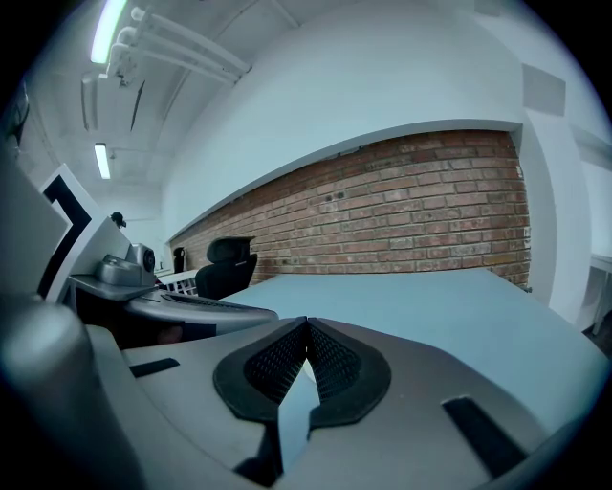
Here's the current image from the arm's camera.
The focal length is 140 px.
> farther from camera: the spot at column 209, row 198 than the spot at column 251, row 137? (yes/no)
Yes.
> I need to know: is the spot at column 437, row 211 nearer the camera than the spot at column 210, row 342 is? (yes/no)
No.
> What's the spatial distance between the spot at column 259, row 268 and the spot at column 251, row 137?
100.8 centimeters.
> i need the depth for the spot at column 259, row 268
114.2 centimeters.
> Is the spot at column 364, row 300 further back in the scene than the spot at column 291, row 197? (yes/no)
No.
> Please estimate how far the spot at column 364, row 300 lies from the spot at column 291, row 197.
73.6 centimeters.
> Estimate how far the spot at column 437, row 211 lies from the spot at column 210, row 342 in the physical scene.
82.2 centimeters.
